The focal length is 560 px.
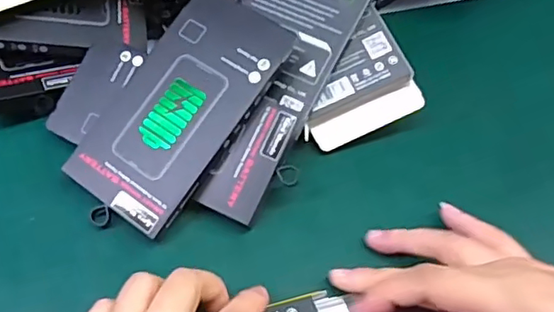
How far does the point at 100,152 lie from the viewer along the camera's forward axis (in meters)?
0.337

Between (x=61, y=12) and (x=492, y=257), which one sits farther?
(x=61, y=12)

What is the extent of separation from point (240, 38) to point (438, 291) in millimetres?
183

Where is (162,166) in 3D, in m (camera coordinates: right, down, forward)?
(-0.071, 0.007, 0.333)

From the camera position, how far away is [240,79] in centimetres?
34.4

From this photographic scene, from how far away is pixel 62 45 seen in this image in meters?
0.371

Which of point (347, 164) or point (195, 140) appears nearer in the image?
point (195, 140)

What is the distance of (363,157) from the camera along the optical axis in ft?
1.295

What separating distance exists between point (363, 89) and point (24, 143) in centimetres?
23.0

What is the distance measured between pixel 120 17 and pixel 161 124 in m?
0.108

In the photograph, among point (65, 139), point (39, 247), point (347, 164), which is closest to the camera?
point (39, 247)

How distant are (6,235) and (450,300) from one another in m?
0.248

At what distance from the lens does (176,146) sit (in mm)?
336

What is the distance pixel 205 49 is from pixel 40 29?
0.123 meters

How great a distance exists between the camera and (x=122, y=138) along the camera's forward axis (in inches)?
13.32

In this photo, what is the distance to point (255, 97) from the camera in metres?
0.343

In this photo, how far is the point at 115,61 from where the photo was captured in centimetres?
36.9

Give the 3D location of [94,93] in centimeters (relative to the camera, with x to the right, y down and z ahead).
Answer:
(-12.4, -4.3, 36.2)

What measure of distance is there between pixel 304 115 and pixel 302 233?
7.5 cm

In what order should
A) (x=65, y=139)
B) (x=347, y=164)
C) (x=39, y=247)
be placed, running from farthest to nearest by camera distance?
(x=347, y=164) → (x=65, y=139) → (x=39, y=247)

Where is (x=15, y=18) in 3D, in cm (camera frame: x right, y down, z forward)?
(-18.2, -9.6, 36.2)

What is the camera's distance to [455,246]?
325 millimetres

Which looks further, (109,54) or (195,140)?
(109,54)
